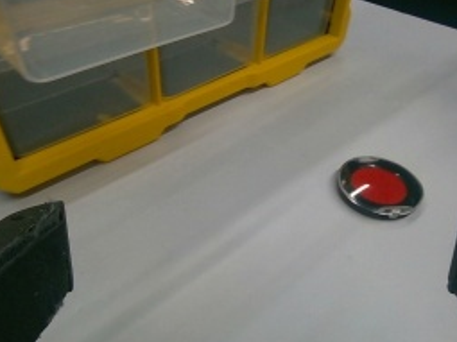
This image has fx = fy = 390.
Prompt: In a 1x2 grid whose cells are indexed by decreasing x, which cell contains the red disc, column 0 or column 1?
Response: column 0

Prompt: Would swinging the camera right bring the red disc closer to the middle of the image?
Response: yes

